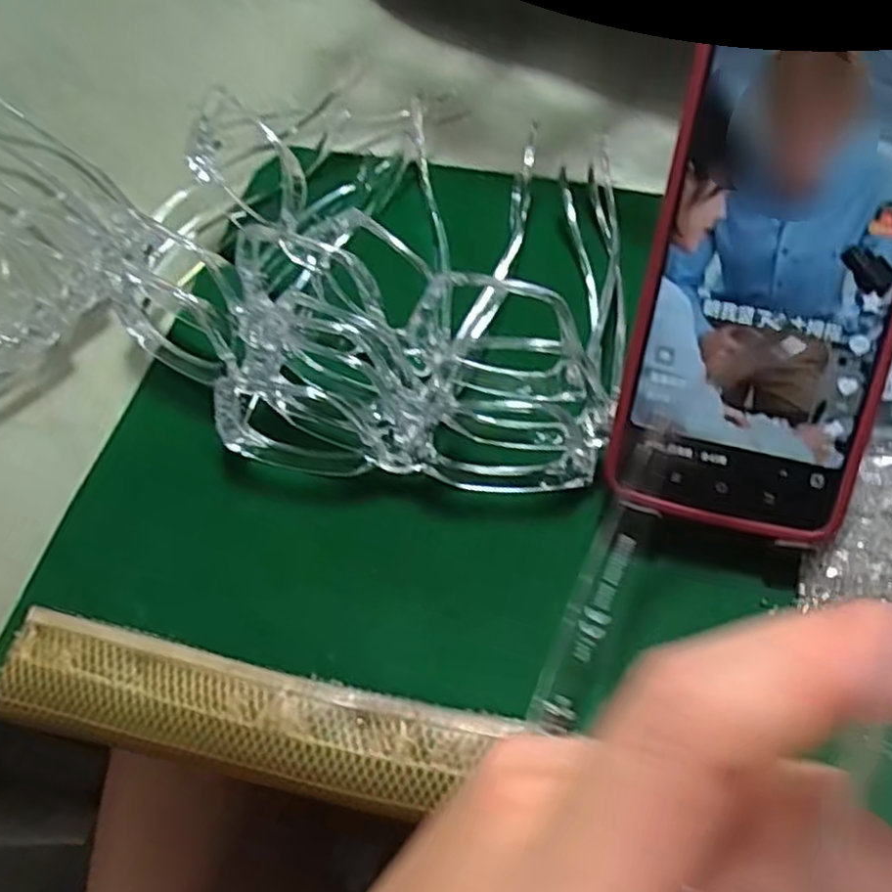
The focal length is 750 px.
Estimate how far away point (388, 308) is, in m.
0.301
